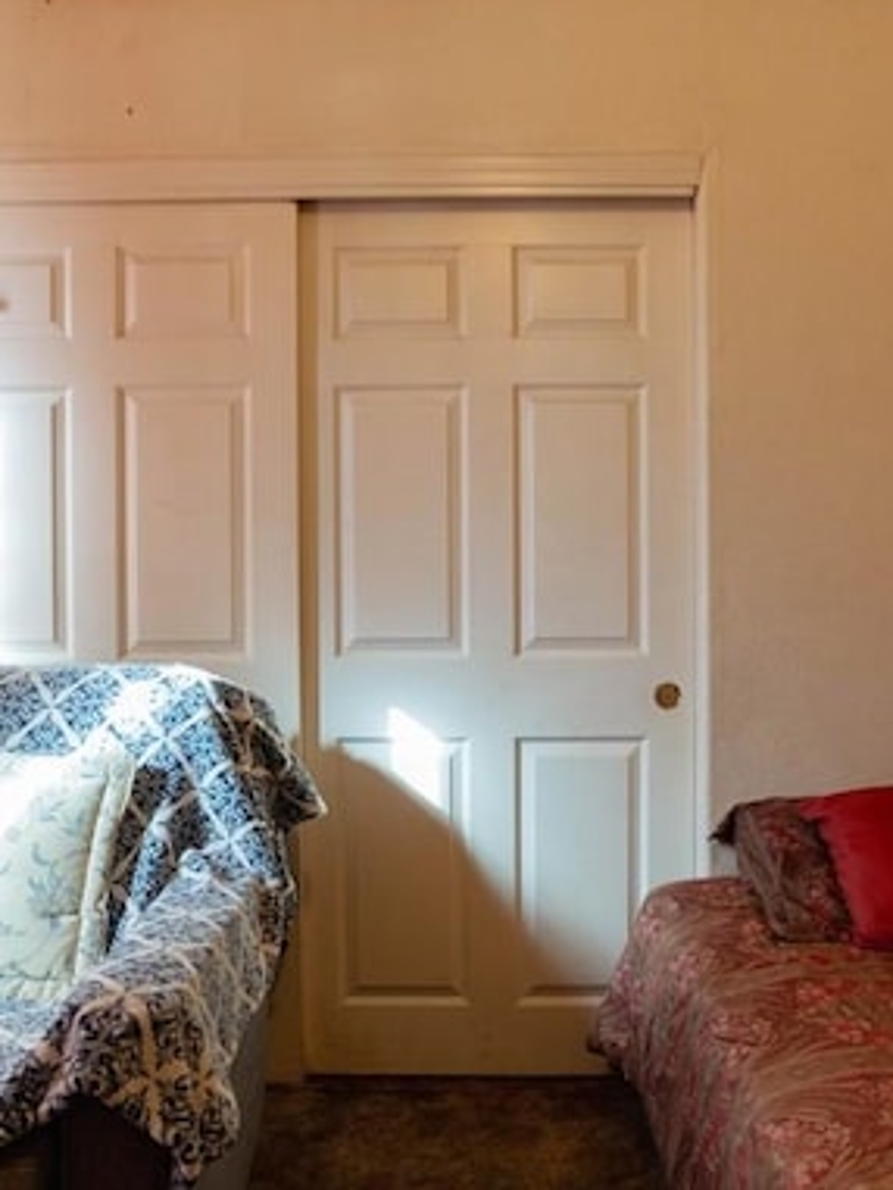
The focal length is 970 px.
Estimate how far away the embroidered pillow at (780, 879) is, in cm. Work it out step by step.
Edges: (757, 798), (811, 942)
Actual span ≈ 27.7 cm
Span in pixels = √((811 − 757)² + (942 − 798)²) = 154 px
Distance = focal length × actual span / span in pixels = 970 × 27.7 / 154 = 174.5 cm
